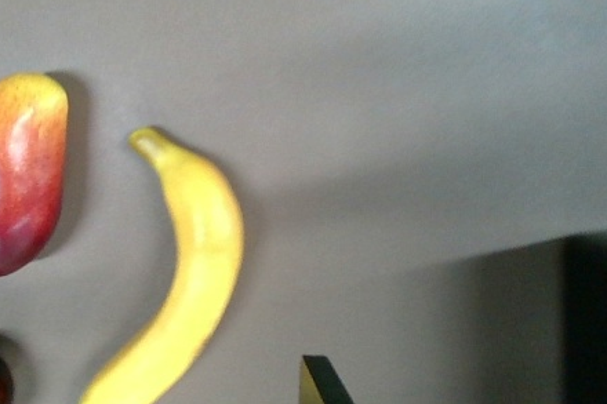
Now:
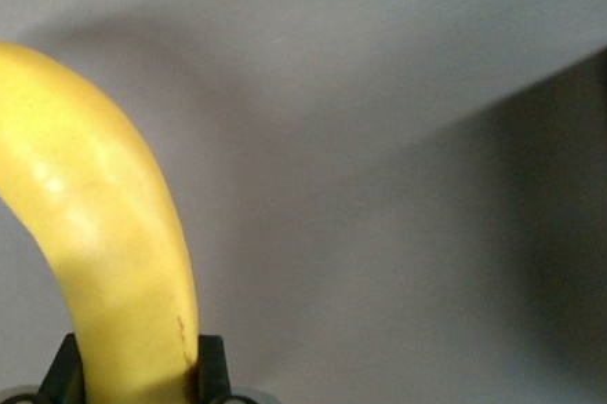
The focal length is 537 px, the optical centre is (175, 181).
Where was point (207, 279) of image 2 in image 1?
[242, 331]
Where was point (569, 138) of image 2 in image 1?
[527, 296]
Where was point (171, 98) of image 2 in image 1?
[252, 197]
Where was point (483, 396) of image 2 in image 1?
out of view
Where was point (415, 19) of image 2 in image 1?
[435, 187]
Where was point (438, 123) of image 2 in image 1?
[436, 262]
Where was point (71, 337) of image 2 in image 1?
on the gripper
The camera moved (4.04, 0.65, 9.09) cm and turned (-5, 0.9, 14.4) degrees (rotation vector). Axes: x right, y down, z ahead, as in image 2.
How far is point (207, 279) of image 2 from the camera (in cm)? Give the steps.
Match in image 1: (242, 331)
Lens distortion: small
Without the rotation = (242, 331) rotated by (5, -0.9, -14.4) degrees = (261, 262)
Parallax in x = 261 − 207 = 54 px
Pixels from centre = 261 − 175 = 86 px
Depth = (focal length × move right − pixels from centre × move ahead) ÷ parallax = (537 × 4.04 − 86 × 9.09) ÷ 54 = (2169.48 − 781.74) ÷ 54 = 1387.74 ÷ 54 = 25.7 cm
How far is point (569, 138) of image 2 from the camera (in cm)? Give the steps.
Match in image 1: (527, 296)
Lens distortion: small
Without the rotation = (527, 296) rotated by (5, -0.9, -14.4) degrees = (524, 159)
Parallax in x = 524 − 569 = -45 px
Pixels from centre = 524 − 175 = 349 px
Depth = (focal length × move right − pixels from centre × move ahead) ÷ parallax = (537 × 4.04 − 349 × 9.09) ÷ (-45) = (2169.48 − 3172.41) ÷ (-45) = -1002.93 ÷ (-45) = 22.3 cm
